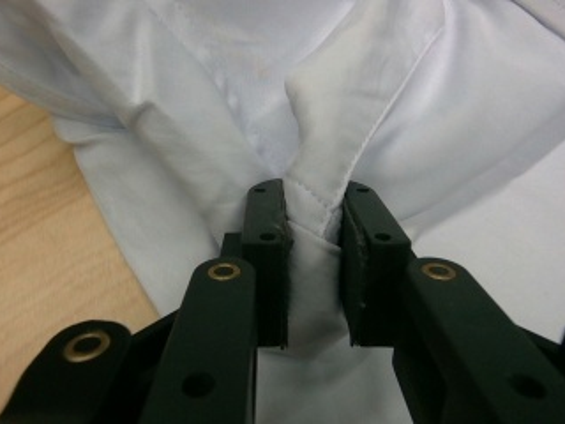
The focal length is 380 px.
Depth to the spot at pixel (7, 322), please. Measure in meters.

0.103 meters

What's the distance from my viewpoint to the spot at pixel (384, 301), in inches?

3.1 inches

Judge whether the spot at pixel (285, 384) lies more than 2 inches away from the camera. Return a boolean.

true

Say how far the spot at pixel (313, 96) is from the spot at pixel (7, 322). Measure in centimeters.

10.9 centimeters

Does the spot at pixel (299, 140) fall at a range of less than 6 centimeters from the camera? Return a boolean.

false

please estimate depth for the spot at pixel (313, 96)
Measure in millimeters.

119 millimeters

